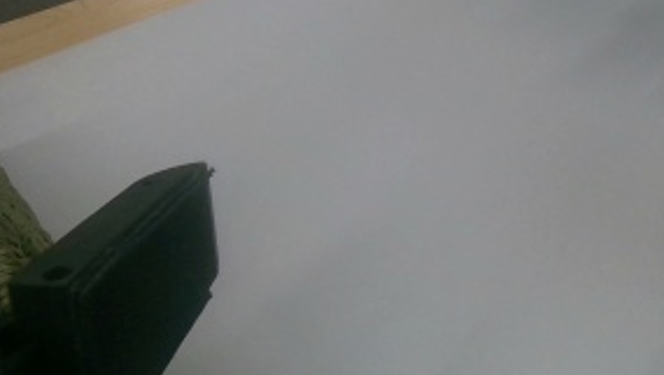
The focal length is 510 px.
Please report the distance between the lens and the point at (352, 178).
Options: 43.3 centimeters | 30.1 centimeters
30.1 centimeters

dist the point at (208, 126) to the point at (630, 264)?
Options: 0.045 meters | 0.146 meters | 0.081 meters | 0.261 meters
0.261 meters

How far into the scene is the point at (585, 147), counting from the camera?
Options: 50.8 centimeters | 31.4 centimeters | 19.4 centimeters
31.4 centimeters

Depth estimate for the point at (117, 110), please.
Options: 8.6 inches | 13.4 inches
13.4 inches

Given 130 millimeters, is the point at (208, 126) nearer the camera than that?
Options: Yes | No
No

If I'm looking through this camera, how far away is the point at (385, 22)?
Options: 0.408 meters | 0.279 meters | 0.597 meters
0.408 meters

